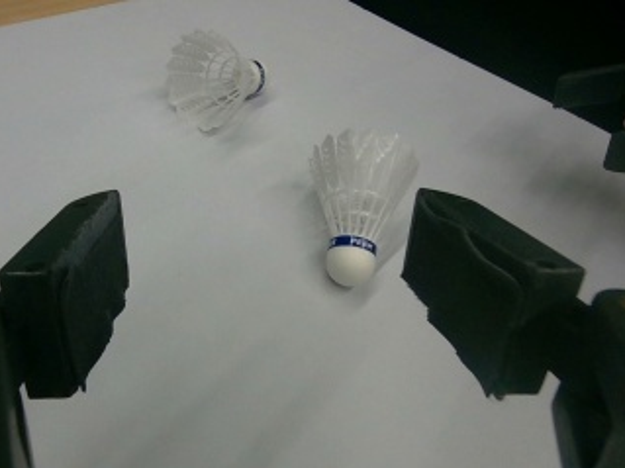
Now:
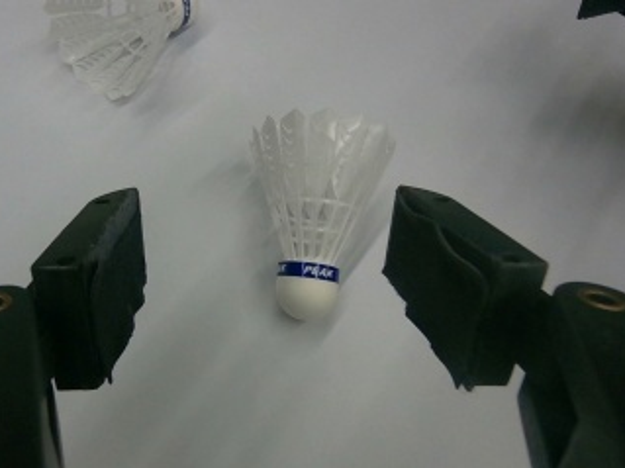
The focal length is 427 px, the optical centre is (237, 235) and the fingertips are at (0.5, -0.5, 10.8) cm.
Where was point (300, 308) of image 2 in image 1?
[346, 273]
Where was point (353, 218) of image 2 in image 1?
[387, 211]
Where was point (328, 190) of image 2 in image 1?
[370, 186]
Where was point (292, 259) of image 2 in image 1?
[342, 234]
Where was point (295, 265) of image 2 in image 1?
[344, 238]
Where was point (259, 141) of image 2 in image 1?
[319, 154]
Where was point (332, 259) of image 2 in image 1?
[372, 237]
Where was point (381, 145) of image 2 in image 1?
[408, 160]
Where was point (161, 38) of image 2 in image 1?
[241, 97]
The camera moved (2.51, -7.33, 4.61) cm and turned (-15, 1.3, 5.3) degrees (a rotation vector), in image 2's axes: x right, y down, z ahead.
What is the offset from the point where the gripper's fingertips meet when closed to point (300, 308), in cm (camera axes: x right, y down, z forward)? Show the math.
In image 1: (346, 273)
Lens distortion: small
With the camera's turn undone = (346, 273) rotated by (15, -1.3, -5.3) degrees = (335, 151)
Disparity in y = 151 − 308 = -157 px
Pixels from centre = 151 − 235 = -84 px
Depth = (focal length × move down − pixels from centre × move ahead) ÷ disparity = (427 × (-7.33) − (-84) × 4.61) ÷ (-157) = (-3129.91 − (-387.24)) ÷ (-157) = -2742.67 ÷ (-157) = 17.5 cm
Right of the camera = (x − centre x) × depth ÷ focal length = (300 − 237) × 17.5 ÷ 427 = 2.6 cm
Down from the camera = (y − centre y) × depth ÷ focal length = (308 − 235) × 17.5 ÷ 427 = 3.0 cm
Offset = (right, down, depth) − fingertips = (2.6, 3.0, 17.5) − (0.5, -0.5, 10.8) = (2.1, 3.5, 6.7) cm
Between the fingers? no
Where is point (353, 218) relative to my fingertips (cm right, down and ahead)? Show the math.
In image 1: (387, 211)
Lens distortion: small
With the camera's turn undone = (387, 211) rotated by (15, -1.3, -5.3) degrees = (376, 81)
Disparity in y = 81 − 218 = -137 px
Pixels from centre = 81 − 235 = -154 px
Depth = (focal length × move down − pixels from centre × move ahead) ÷ disparity = (427 × (-7.33) − (-154) × 4.61) ÷ (-137) = (-3129.91 − (-709.94)) ÷ (-137) = -2419.97 ÷ (-137) = 17.7 cm
Right of the camera = (x − centre x) × depth ÷ focal length = (353 − 237) × 17.7 ÷ 427 = 4.8 cm
Down from the camera = (y − centre y) × depth ÷ focal length = (218 − 235) × 17.7 ÷ 427 = -0.7 cm
Offset = (right, down, depth) − fingertips = (4.8, -0.7, 17.7) − (0.5, -0.5, 10.8) = (4.3, -0.2, 6.9) cm
Between the fingers? no
